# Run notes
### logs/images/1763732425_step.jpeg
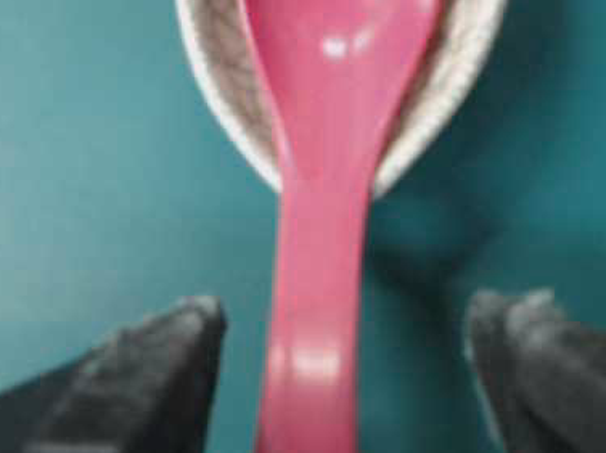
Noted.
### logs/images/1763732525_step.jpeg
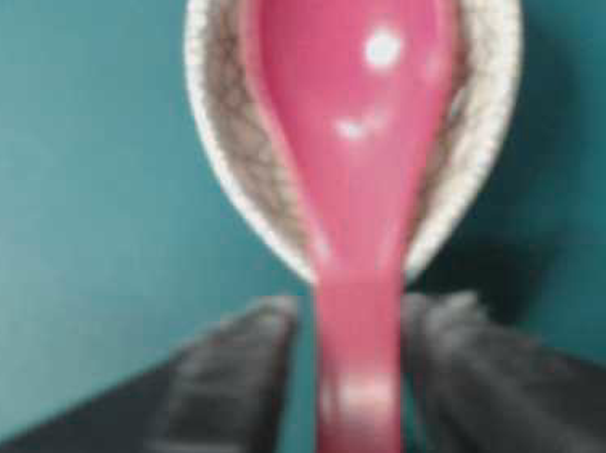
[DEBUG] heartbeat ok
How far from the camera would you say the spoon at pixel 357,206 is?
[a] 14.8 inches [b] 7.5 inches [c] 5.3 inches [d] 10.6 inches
[b]

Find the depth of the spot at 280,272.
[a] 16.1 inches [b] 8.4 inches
[b]

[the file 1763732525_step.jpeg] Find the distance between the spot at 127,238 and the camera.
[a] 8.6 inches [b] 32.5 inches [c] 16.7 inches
[a]

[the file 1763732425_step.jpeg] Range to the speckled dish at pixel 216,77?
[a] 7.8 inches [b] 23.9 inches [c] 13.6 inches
[a]

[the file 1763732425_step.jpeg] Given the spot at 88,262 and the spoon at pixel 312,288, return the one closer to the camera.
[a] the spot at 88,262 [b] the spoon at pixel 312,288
[b]

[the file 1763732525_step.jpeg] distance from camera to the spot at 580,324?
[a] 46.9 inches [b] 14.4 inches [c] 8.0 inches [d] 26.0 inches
[c]

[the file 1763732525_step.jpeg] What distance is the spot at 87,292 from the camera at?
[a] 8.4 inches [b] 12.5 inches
[a]

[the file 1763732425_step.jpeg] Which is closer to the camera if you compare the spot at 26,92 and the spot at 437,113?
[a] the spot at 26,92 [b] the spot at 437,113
[b]

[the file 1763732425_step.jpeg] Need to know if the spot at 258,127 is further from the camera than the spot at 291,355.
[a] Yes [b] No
[a]

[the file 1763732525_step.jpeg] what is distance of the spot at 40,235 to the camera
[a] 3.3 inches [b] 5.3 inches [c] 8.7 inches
[c]

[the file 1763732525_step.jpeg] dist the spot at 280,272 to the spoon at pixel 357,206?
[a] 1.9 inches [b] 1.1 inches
[b]

